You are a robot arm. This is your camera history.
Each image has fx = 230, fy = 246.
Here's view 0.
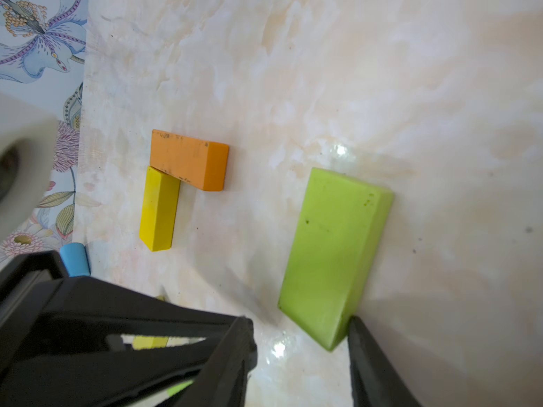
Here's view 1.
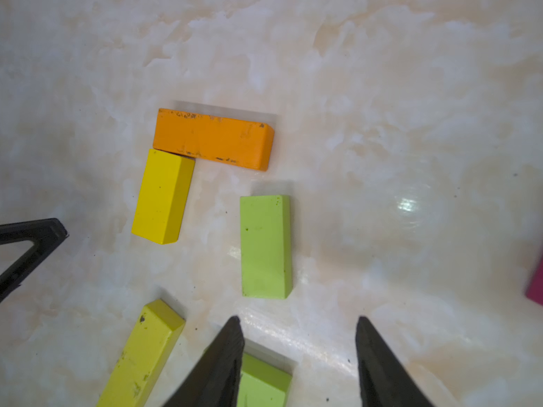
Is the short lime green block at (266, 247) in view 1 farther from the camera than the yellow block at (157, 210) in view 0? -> no
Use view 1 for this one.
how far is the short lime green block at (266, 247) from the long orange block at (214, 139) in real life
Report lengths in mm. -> 75 millimetres
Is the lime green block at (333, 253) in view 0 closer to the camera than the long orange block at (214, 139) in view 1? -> yes
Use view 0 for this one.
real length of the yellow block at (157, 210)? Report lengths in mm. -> 60 millimetres
